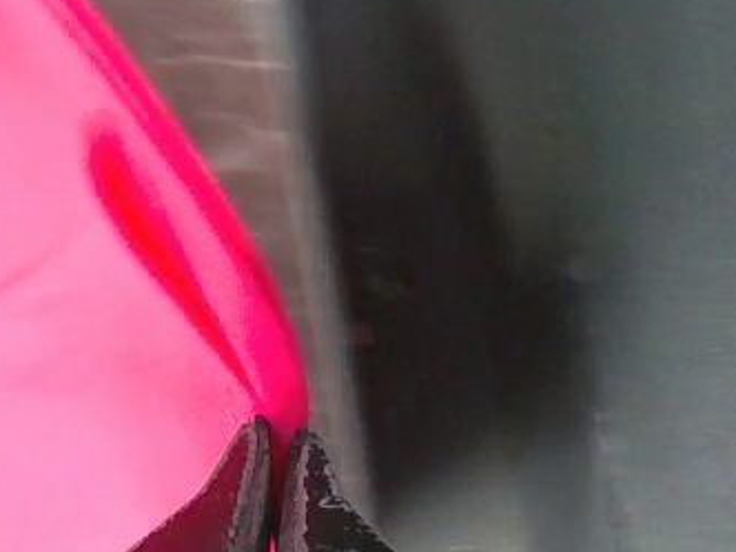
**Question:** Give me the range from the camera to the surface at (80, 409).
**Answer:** The surface at (80, 409) appears at a camera distance of 25.6 centimeters.

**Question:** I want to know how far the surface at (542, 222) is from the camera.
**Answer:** Seen from the camera, the surface at (542, 222) lies at a depth of 20.4 centimeters.

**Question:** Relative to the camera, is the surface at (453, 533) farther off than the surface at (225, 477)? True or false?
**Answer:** true

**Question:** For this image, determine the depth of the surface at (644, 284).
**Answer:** The camera sees the surface at (644, 284) at a depth of 19.6 centimeters.

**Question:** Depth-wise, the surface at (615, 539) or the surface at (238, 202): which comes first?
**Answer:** Of the surface at (615, 539) and the surface at (238, 202), the camera is closer to the surface at (615, 539).

